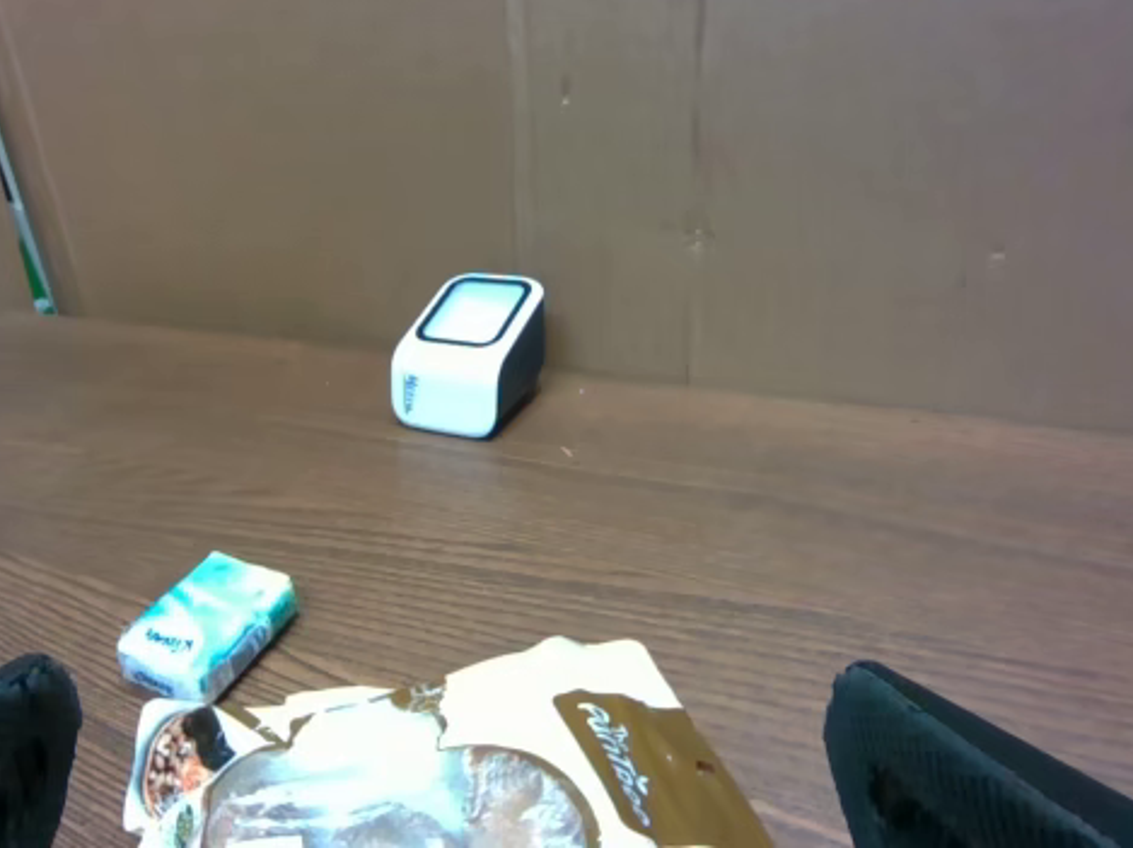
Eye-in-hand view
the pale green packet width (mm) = 77
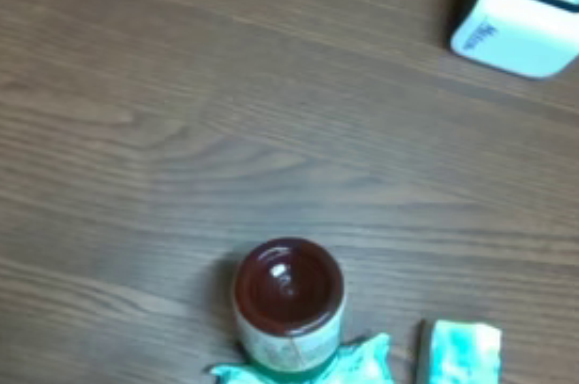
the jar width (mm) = 63
